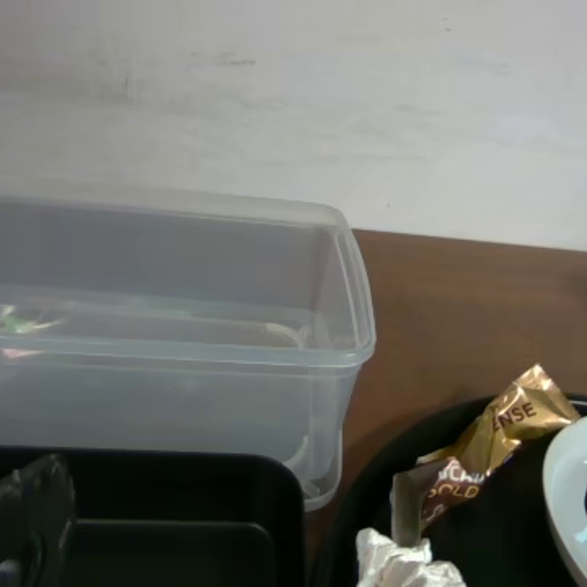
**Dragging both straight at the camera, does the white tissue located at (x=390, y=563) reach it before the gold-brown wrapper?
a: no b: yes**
b: yes

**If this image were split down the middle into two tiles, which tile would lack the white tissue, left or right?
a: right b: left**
b: left

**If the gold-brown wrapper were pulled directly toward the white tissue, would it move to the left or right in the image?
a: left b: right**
a: left

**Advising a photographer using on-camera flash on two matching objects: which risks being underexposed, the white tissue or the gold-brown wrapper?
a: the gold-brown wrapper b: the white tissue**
a: the gold-brown wrapper

